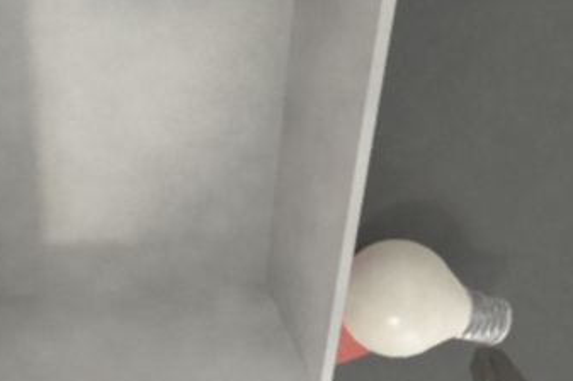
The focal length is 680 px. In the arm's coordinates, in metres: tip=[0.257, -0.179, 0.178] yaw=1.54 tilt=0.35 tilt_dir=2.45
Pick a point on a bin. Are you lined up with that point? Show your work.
Bin: at (126, 116)
Going straight down, the gripper lands at: (134, 104)
Gap right in the picture: about -0.004 m
Gap up in the picture: about -0.005 m
Picture right, in the arm's axes = (cos(yaw), sin(yaw)) = (cos(1.54), sin(1.54)) = (0.031, 1.000)
Picture up, in the arm's axes = (-sin(yaw), cos(yaw)) = (-1.000, 0.031)
Move = gap right * picture right + gap up * picture up = -0.004 * (0.031, 1.000) + (-0.005) * (-1.000, 0.031) = (0.005, -0.004) m
Goal = tip + move = (0.257, -0.179) + (0.005, -0.004) = (0.262, -0.183) m
Distance to move = sqrt(0.005^2 + (-0.004)^2) = 0.006 m
Lined up (within 0.02 m)? 0.006 < 0.02, so yes
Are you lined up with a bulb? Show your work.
Bulb: at (415, 301)
Going straight down, the gripper lands at: (134, 104)
Gap right in the picture: about 0.111 m
Gap up in the picture: about -0.080 m
Picture right, in the arm's axes = (cos(yaw), sin(yaw)) = (cos(1.54), sin(1.54)) = (0.031, 1.000)
Picture up, in the arm's axes = (-sin(yaw), cos(yaw)) = (-1.000, 0.031)
Move = gap right * picture right + gap up * picture up = 0.111 * (0.031, 1.000) + (-0.080) * (-1.000, 0.031) = (0.083, 0.109) m
Goal = tip + move = (0.257, -0.179) + (0.083, 0.109) = (0.340, -0.070) m
Distance to move = sqrt(0.083^2 + 0.109^2) = 0.137 m
Lined up (within 0.02 m)? 0.137 >= 0.02, so no
